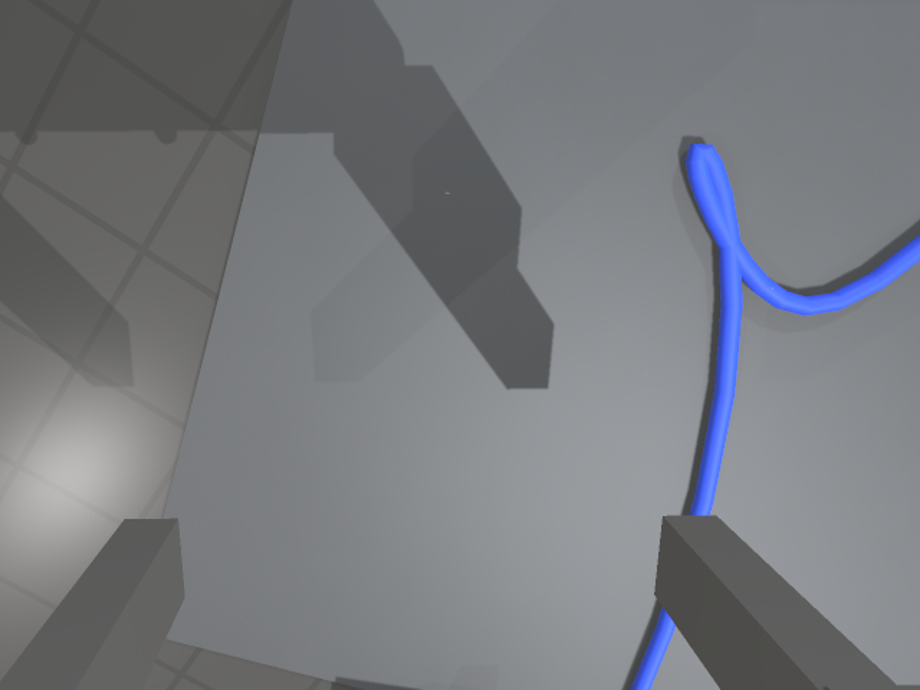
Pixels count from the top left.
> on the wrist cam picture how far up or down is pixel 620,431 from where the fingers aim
From the hand camera's perspective, pixel 620,431 is offset from the gripper centerline by 0.9 cm up.
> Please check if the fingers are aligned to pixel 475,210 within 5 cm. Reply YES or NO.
NO
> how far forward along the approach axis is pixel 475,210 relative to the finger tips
The gripper's remaining advance to be level with pixel 475,210 is 5.2 cm.
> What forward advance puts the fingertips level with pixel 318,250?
For the fingertips to be even with pixel 318,250, the arm must advance 5.3 cm.
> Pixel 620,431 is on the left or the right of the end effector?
Measured against the claw, pixel 620,431 lies right.
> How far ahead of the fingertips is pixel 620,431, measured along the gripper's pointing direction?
The forward offset of pixel 620,431 from the gripper's fingertips along the approach axis is 5.6 cm.
